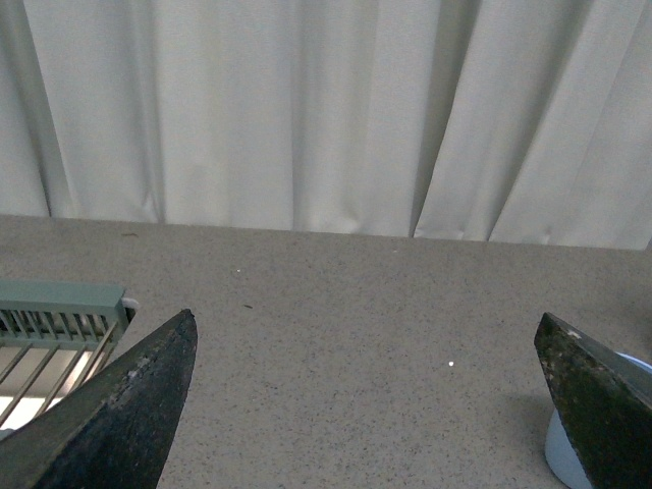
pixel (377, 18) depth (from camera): 50 cm
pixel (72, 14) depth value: 51 cm
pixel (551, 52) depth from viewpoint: 53 cm
